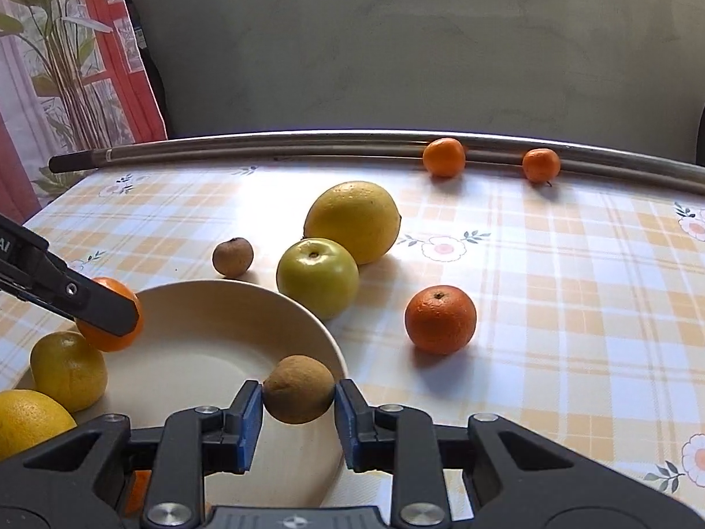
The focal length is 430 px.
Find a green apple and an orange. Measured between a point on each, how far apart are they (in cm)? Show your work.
Green apple: pixel (315, 274), depth ≈ 22.7 cm
Orange: pixel (441, 315), depth ≈ 19.7 cm
Gap across the image ≈ 6.2 cm
Depth gap = 22.7 − 19.7 = 3.0 cm
Total distance = √(gap across the image² + depth gap²) = √(6.2² + 3.0²) = 6.9 cm
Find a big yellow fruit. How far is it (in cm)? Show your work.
Pixel: (354, 214)
Edge pixels: (317, 198), (396, 239)
Size in pixels = √((396 − 317)² + (239 − 198)²) = 89 px
Real size ≈ 5.4 cm
Depth = focal length × real size ÷ size in pixels = 430 × 5.4 ÷ 89 = 26.1 cm
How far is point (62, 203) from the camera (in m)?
0.50
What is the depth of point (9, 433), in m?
0.15
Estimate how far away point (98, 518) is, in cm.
5.2
